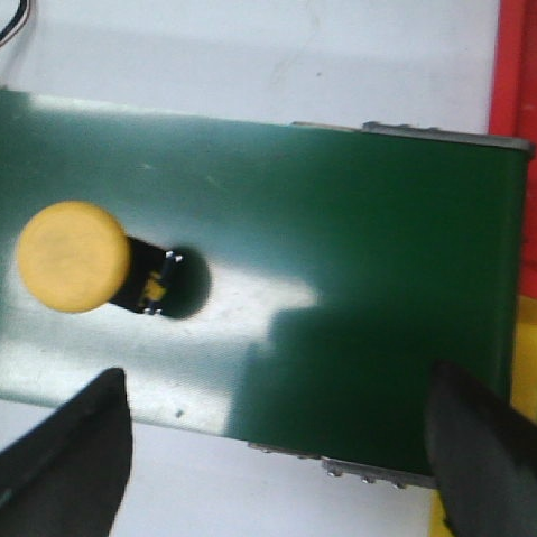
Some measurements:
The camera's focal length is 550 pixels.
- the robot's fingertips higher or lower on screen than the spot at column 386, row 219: lower
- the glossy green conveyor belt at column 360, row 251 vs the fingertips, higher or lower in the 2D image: higher
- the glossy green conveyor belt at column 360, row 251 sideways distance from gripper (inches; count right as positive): +1.4
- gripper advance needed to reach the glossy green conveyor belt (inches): 5.4
